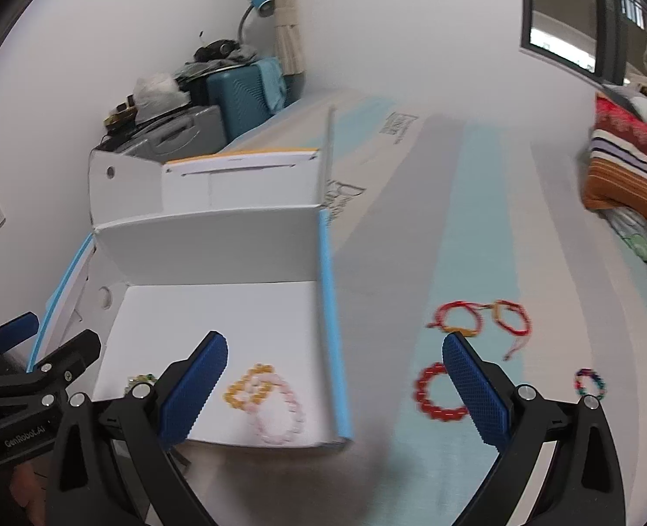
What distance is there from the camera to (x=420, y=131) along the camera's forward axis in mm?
801

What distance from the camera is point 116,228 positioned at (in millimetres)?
280

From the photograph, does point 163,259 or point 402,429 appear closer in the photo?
point 402,429

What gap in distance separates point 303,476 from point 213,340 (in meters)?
0.196

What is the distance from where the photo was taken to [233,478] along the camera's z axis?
0.621 ft

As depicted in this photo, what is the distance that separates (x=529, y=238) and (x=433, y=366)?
384mm

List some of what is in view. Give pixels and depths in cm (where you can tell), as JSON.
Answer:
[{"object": "pink bead bracelet", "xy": [278, 417]}, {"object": "white open box", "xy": [208, 239], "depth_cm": 30.7}, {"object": "red bead bracelet", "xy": [437, 395]}, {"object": "small multicolour bracelet", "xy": [589, 382]}, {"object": "yellow bead bracelet", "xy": [247, 389]}]

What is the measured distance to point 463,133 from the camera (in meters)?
0.804

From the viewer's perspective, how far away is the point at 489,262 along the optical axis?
1.261 feet

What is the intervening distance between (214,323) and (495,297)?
1.281 feet

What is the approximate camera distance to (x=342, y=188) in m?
0.558

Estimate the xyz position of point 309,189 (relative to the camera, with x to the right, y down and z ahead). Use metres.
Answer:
(-0.027, -0.140, 0.500)

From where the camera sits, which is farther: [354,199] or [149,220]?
[354,199]

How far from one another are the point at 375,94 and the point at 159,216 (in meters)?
1.087

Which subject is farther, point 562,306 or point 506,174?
point 506,174

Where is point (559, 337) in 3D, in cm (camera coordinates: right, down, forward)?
(34.1, 11.1, 26.5)

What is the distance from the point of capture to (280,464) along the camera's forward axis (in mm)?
203

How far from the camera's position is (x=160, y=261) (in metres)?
0.326
